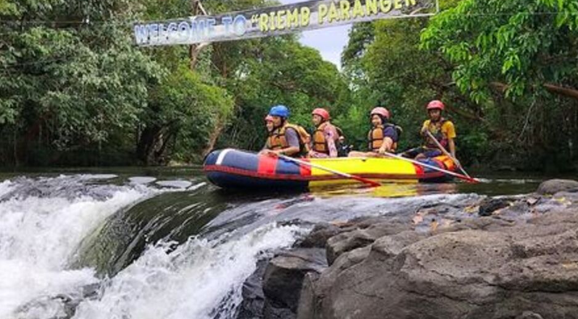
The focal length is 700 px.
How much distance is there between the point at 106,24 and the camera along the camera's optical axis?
17.0m

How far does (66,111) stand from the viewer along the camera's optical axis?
16532 mm

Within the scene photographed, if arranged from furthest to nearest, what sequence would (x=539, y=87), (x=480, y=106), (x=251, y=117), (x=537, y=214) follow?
(x=251, y=117) > (x=480, y=106) > (x=539, y=87) > (x=537, y=214)

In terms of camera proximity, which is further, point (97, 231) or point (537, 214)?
point (97, 231)

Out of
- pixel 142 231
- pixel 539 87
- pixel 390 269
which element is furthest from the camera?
pixel 539 87

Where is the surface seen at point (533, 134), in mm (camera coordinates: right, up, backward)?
(6404, 655, -18626)

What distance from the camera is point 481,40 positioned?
10.4 m

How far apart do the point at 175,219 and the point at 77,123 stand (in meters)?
10.6

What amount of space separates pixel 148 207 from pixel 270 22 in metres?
4.93

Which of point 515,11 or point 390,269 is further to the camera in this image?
point 515,11

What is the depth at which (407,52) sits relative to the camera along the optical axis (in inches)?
743

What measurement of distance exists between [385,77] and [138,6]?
23.9ft

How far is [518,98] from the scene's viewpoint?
1644 centimetres

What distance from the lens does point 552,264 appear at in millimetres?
3482

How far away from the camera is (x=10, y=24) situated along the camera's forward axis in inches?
627

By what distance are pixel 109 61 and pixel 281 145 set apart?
7.68 m

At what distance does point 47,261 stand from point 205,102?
1430cm

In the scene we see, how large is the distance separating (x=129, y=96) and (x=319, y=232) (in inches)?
515

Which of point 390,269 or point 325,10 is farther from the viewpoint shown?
point 325,10

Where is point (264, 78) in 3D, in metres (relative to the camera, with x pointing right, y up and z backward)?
(-1.23, 4.04, -35.15)

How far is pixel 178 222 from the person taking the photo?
7474 millimetres

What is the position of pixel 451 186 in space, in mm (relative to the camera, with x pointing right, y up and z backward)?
(2388, -396, -10449)

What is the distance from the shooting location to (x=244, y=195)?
9135mm
